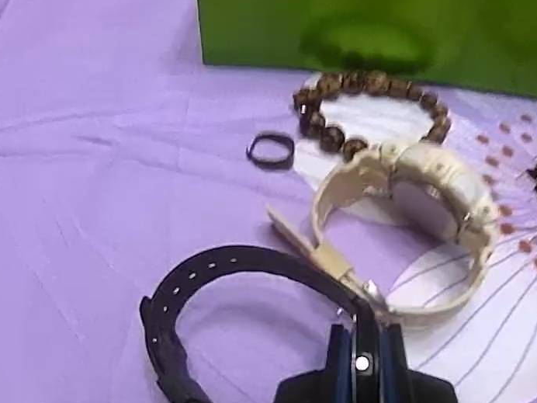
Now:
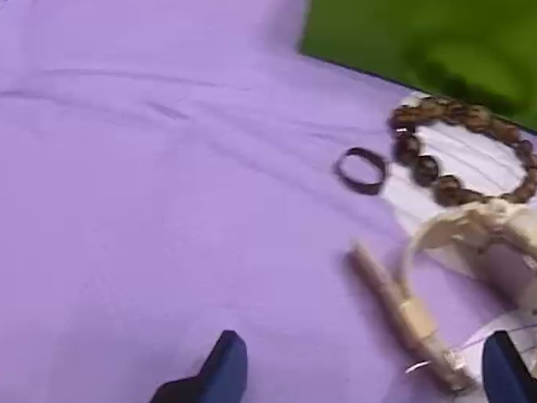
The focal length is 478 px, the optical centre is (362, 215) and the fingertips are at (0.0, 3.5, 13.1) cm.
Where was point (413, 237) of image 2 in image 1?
[317, 195]
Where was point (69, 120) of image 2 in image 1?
[14, 169]
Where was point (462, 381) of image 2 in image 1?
[392, 318]
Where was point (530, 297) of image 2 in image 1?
[449, 229]
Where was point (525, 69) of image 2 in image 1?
[421, 30]
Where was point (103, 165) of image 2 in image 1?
[47, 198]
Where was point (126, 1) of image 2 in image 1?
[50, 58]
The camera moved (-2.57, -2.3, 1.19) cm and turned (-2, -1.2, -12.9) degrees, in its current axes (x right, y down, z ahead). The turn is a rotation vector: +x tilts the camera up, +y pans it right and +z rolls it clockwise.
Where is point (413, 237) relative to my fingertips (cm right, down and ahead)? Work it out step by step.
In image 1: (317, 195)
Lens distortion: small
Corrected for the turn = (317, 195) rotated by (2, 1.2, 12.9) degrees = (334, 170)
Parallax in x = 334 − 413 = -79 px
Pixels from centre = 334 − 362 = -28 px
Depth = (focal length × move right − pixels from centre × move ahead) ÷ parallax = (478 × (-2.57) − (-28) × 1.19) ÷ (-79) = (-1228.46 − (-33.32)) ÷ (-79) = -1195.14 ÷ (-79) = 15.1 cm
Right of the camera = (x − centre x) × depth ÷ focal length = (413 − 362) × 15.1 ÷ 478 = 1.6 cm
Down from the camera = (y − centre y) × depth ÷ focal length = (237 − 215) × 15.1 ÷ 478 = 0.7 cm
From the fingertips = (right, down, depth) − fingertips = (1.6, 0.7, 15.1) − (0.0, 3.5, 13.1) = (1.6, -2.8, 2.0) cm
Is that point where the fingertips would close? no
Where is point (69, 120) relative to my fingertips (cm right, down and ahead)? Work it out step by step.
In image 1: (14, 169)
Lens distortion: too large to triangulate
Depth ≈ 16.1 cm
Right of the camera ≈ -11.6 cm
Down from the camera ≈ -3.8 cm
From the fingertips = (right, down, depth) − fingertips = (-11.6, -3.8, 16.1) − (0.0, 3.5, 13.1) = (-11.6, -7.3, 3.0) cm
Is that point where the fingertips would close? no
